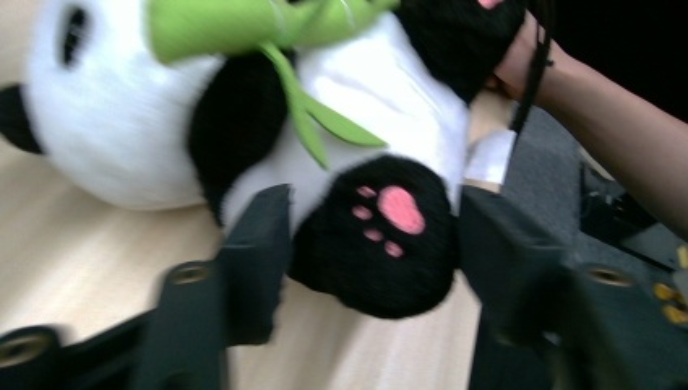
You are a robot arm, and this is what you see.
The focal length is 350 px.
<question>Which is further off, the surface at column 523, row 164 or the surface at column 111, row 342?</question>
<answer>The surface at column 523, row 164.</answer>
<question>From where the camera sits, does the surface at column 620, row 239 lie nearer than the surface at column 278, row 221? (Y/N)</question>
<answer>N.</answer>
<question>Estimate how far the surface at column 484, row 30 lies from the surface at column 43, row 221 in the physical scene. Use cm.</question>
<answer>23.6 centimeters.</answer>
<question>Guess how far the surface at column 312, row 33 is from the lens. Use cm.</question>
<answer>12.9 centimeters.</answer>
<question>distance from camera to the surface at column 484, row 30, in cm?</question>
<answer>14.1 centimeters.</answer>
<question>What's the distance from my viewpoint to the surface at column 43, row 221, in cm?</question>
<answer>18.6 centimeters.</answer>
<question>dist the surface at column 278, row 221 to the surface at column 111, row 342, in cm?</question>
<answer>4.0 centimeters.</answer>
